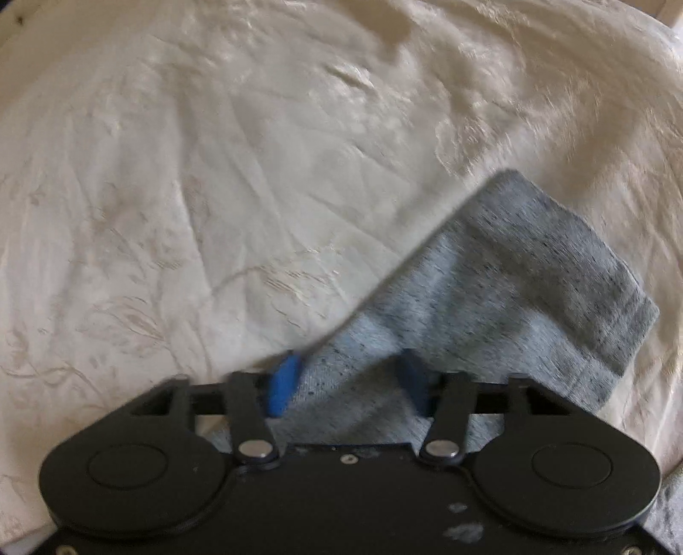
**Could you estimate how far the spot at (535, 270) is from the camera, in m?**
0.142 meters

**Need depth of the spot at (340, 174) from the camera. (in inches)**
6.2 inches

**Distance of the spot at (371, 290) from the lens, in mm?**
143 millimeters

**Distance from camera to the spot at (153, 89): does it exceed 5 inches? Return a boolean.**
true

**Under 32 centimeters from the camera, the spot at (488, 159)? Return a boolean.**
true

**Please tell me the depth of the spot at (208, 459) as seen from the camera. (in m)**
0.051 meters

